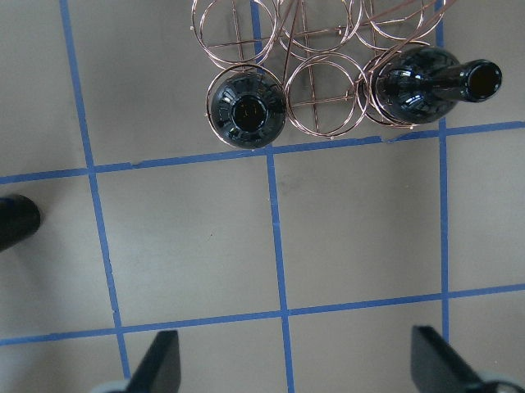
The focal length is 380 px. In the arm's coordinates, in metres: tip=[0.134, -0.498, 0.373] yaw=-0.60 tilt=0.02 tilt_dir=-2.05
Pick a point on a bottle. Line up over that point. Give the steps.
Bottle: pixel (423, 81)
Spot straight below the gripper: (273, 207)
Gap right in the image ≈ 0.128 m
Gap up in the image ≈ 0.136 m
Image right, in the arm's axes = (cos(yaw), sin(yaw)) = (cos(-0.60), sin(-0.60)) = (0.825, -0.565)
Image up, in the arm's axes = (-sin(yaw), cos(yaw)) = (0.565, 0.825)
Move = gap right · image right + gap up · image up = 0.128 · (0.825, -0.565) + 0.136 · (0.565, 0.825) = (0.182, 0.040) m
Target = tip + move = (0.134, -0.498) + (0.182, 0.040) = (0.316, -0.458) m
Distance to move = √(0.182² + 0.040²) = 0.186 m
Lined up before moving (within 0.02 m)? 0.186 ≥ 0.02, so no
